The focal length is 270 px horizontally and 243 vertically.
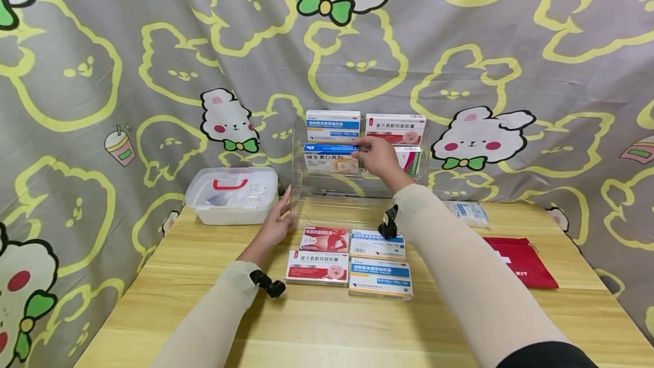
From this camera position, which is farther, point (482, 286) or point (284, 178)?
point (284, 178)

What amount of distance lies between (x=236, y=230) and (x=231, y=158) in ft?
0.723

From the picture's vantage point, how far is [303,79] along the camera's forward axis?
1.863ft

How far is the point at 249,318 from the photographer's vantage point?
0.529 metres

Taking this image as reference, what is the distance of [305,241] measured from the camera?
643mm

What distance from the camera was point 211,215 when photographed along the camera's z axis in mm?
654

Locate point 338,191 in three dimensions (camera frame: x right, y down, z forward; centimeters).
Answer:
(3.4, 2.4, 79.9)

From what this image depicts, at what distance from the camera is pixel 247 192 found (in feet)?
2.267

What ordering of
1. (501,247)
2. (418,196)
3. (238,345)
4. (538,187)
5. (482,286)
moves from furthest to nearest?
1. (538,187)
2. (501,247)
3. (238,345)
4. (418,196)
5. (482,286)

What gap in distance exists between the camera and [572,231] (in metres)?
0.633

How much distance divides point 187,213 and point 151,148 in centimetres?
21.6

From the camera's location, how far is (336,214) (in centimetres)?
71.7

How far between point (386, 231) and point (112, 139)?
0.548 meters

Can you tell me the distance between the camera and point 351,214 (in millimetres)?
720

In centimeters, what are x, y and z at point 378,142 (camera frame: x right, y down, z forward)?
(10.2, -9.0, 52.1)

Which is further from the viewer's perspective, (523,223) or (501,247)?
(523,223)

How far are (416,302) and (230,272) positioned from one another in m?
0.364

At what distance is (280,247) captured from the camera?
66.0 cm

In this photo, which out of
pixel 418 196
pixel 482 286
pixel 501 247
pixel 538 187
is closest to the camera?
pixel 482 286

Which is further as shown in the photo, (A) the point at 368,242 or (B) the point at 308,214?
(B) the point at 308,214

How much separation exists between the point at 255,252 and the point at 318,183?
32.5cm

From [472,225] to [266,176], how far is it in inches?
21.13

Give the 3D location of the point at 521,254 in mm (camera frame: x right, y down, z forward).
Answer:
(426, 171, 585)
